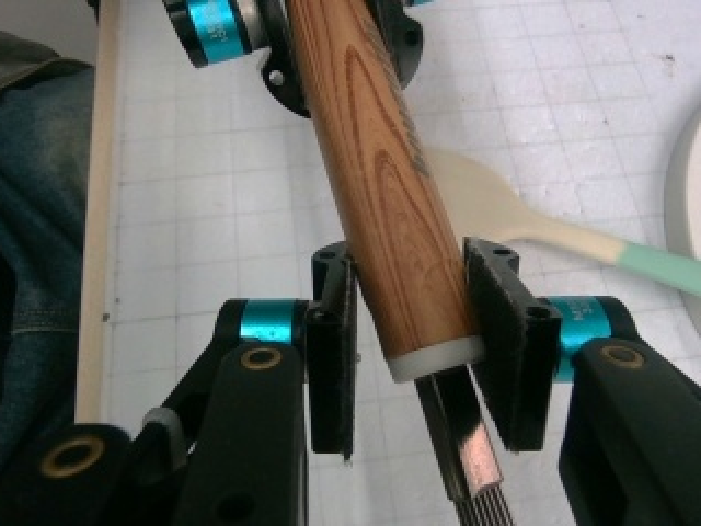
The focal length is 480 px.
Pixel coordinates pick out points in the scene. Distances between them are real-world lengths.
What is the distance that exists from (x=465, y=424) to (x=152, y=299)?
0.454ft

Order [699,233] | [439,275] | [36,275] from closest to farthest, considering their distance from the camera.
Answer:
[439,275]
[699,233]
[36,275]

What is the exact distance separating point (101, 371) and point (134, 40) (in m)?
0.152

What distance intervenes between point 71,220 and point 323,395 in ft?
0.926

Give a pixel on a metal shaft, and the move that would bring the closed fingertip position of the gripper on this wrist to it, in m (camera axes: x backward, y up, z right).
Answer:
(461, 437), offset (0.029, -0.022, 0.008)

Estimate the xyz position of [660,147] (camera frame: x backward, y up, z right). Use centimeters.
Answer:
(-20.5, 5.1, 13.7)

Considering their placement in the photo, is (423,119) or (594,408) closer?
(594,408)

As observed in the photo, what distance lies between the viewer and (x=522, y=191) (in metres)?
0.198

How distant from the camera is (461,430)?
8.4cm

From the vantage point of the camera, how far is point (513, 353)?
0.073 meters

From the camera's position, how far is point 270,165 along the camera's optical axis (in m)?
0.201

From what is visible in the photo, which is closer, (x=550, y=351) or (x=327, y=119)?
(x=550, y=351)

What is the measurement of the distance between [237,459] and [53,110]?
0.325m

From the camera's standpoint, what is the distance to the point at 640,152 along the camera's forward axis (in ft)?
0.670

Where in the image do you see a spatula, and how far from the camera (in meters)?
[599, 248], 0.175 meters

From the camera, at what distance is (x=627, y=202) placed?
196 mm

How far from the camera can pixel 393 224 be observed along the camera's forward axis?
0.293 ft

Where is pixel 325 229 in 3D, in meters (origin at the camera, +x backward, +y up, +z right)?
(-0.192, 0.014, -0.010)

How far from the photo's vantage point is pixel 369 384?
172 mm
